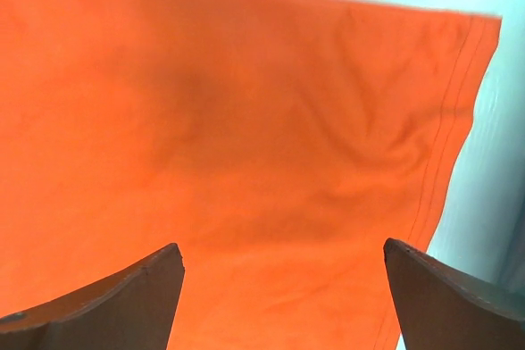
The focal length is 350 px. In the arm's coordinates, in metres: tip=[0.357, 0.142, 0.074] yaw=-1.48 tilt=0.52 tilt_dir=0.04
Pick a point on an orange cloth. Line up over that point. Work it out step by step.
Orange cloth: pixel (264, 130)
Where the gripper would land: (283, 194)
Error right in the picture ≈ -0.010 m
Error up in the picture ≈ 0.037 m
Picture right, in the arm's axes = (cos(yaw), sin(yaw)) = (cos(-1.48), sin(-1.48)) = (0.091, -0.996)
Picture up, in the arm's axes = (-sin(yaw), cos(yaw)) = (0.996, 0.091)
Move = error right * picture right + error up * picture up = -0.010 * (0.091, -0.996) + 0.037 * (0.996, 0.091) = (0.036, 0.013) m
New position = tip + move = (0.357, 0.142) + (0.036, 0.013) = (0.393, 0.155) m
Length of the move = sqrt(0.036^2 + 0.013^2) = 0.038 m
Lined up before moving (within 0.02 m)? 0.038 >= 0.02, so no
